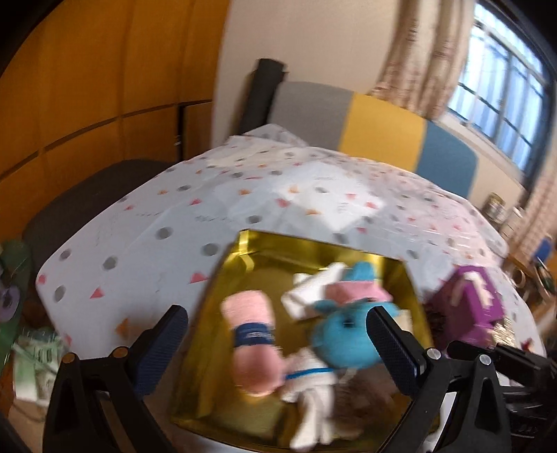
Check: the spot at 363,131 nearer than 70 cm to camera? nope
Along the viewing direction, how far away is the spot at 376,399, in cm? 15
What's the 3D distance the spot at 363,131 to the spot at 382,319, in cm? 100
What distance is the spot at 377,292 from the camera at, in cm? 22
